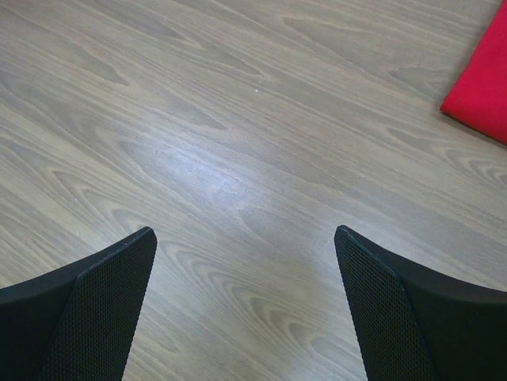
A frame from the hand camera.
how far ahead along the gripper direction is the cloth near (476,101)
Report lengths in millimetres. 153
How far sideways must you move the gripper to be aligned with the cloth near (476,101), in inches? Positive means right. 8.0
